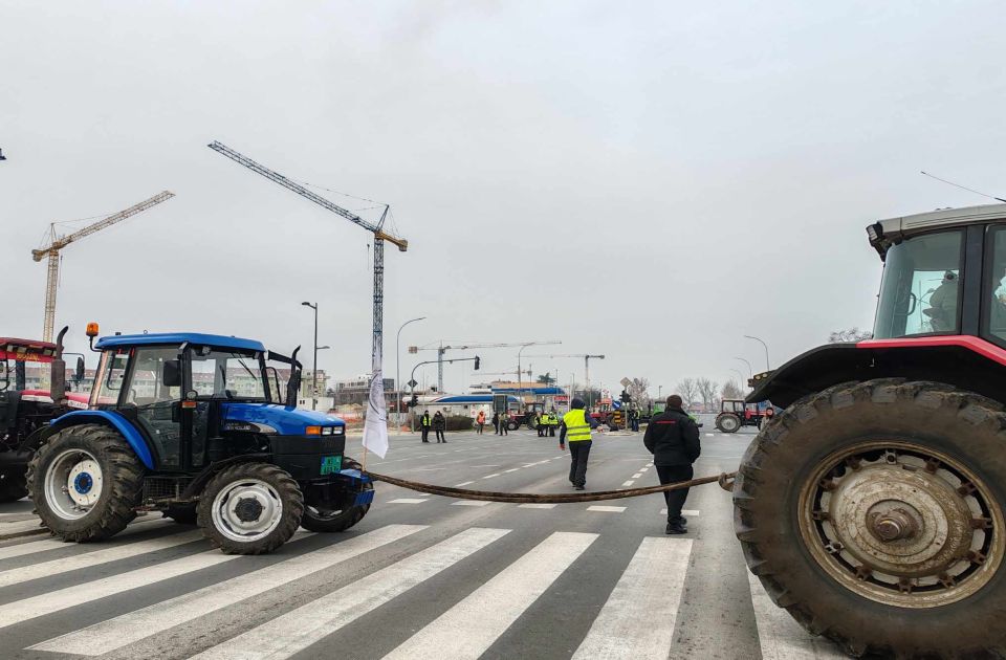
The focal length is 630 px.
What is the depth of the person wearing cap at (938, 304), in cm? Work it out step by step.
Edge pixels: (947, 270), (944, 331)
Physical size: about 36.9 cm
Size in the image = sqrt((947 - 944)^2 + (331 - 270)^2) = 61 px
Depth = focal length * physical size / size in the image = 630 * 36.9 / 61 = 381.1 cm
